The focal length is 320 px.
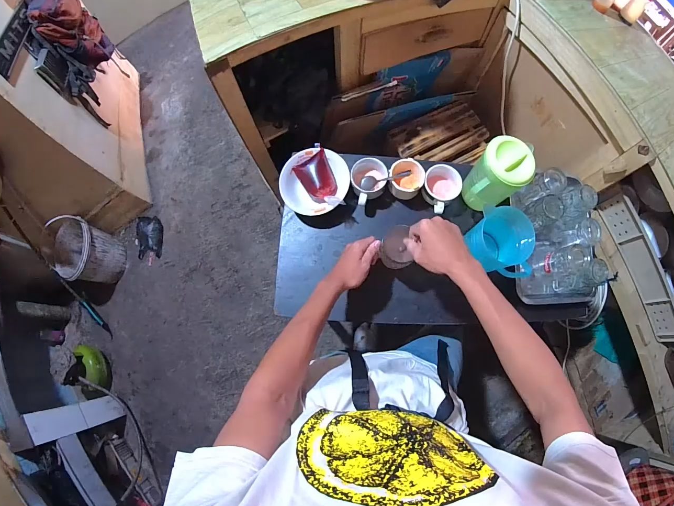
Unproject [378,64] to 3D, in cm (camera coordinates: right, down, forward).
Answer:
(9.0, -47.1, 70.6)

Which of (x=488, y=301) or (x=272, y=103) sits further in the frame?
(x=272, y=103)

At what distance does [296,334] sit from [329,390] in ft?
0.31

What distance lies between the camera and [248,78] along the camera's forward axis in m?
0.65

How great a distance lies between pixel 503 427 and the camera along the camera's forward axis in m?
1.25

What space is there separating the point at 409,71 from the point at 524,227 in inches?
22.00

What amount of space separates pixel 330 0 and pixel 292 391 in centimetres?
71.4

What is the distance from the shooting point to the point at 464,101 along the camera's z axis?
88.8cm

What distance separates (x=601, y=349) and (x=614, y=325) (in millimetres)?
133

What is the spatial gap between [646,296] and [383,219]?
859mm

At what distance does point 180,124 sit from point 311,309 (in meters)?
1.67

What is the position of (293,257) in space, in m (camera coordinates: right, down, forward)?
(-0.098, 0.010, 0.727)

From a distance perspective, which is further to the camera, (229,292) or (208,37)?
(229,292)

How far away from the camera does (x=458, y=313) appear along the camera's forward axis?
67.6 centimetres

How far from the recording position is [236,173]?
1528 millimetres

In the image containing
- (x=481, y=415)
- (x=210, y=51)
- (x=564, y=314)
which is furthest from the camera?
(x=481, y=415)

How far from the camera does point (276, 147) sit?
862mm

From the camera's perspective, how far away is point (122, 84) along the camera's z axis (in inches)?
53.94

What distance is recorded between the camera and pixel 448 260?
0.46 m

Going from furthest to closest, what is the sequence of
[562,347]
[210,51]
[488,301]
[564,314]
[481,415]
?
[481,415], [562,347], [564,314], [210,51], [488,301]

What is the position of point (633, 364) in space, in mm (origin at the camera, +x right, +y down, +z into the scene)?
(1429, 604, 1016)

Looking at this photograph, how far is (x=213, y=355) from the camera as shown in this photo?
1344 mm

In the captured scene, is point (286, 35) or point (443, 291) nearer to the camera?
point (286, 35)
